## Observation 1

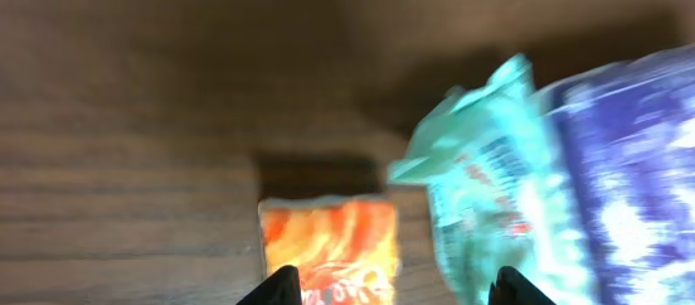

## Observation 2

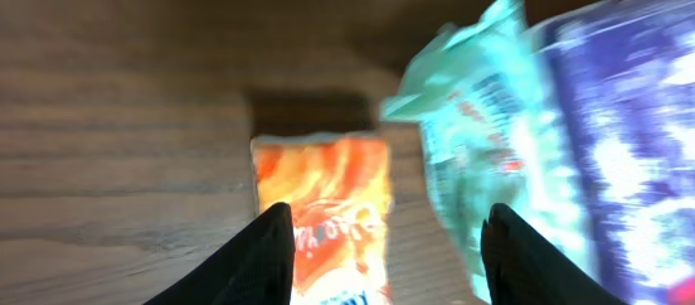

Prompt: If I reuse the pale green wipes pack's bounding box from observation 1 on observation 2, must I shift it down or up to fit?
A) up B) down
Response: A)

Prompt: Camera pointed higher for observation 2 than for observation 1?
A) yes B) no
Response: B)

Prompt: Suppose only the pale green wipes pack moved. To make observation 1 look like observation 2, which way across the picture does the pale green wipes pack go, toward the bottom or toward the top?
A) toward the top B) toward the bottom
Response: A)

